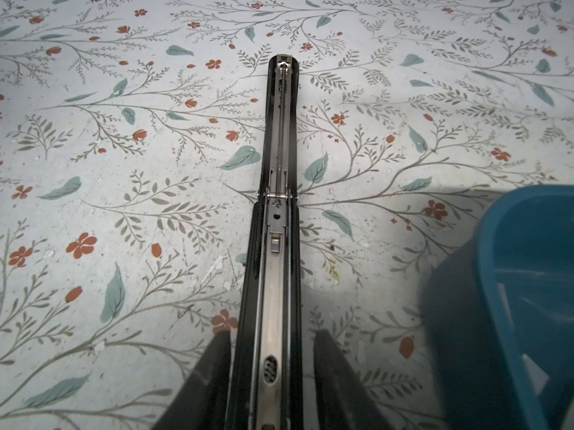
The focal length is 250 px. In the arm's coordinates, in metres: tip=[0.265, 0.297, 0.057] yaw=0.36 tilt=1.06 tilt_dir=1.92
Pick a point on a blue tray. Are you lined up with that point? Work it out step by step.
Blue tray: at (536, 292)
Where the gripper would land if lowered vertically: (270, 349)
Error right in the image ≈ 0.160 m
Error up in the image ≈ 0.028 m
Image right, in the arm's axes = (cos(yaw), sin(yaw)) = (cos(0.36), sin(0.36)) = (0.936, 0.352)
Image up, in the arm's axes = (-sin(yaw), cos(yaw)) = (-0.352, 0.936)
Move = error right · image right + error up · image up = 0.160 · (0.936, 0.352) + 0.028 · (-0.352, 0.936) = (0.140, 0.083) m
Target = tip + move = (0.265, 0.297) + (0.140, 0.083) = (0.405, 0.380) m
Distance to move = √(0.140² + 0.083²) = 0.163 m
Lined up (within 0.02 m)? 0.163 ≥ 0.02, so no
